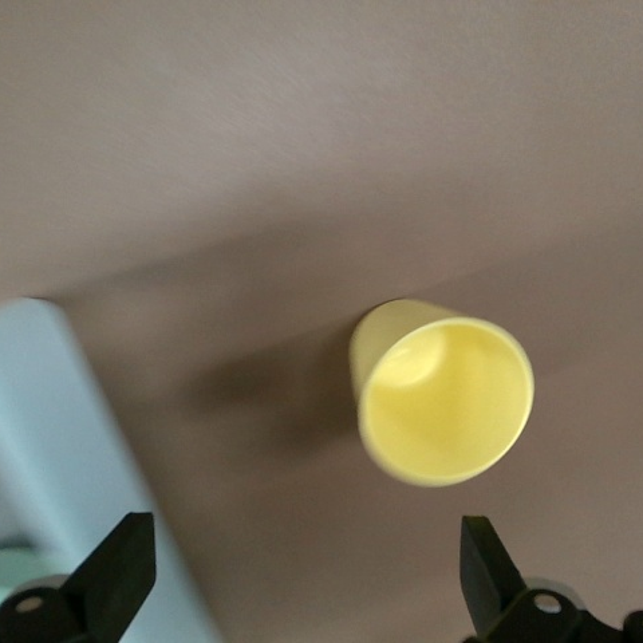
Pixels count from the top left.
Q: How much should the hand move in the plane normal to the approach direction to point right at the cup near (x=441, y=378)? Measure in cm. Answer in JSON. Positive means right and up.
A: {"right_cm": 6.5, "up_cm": 2.2}
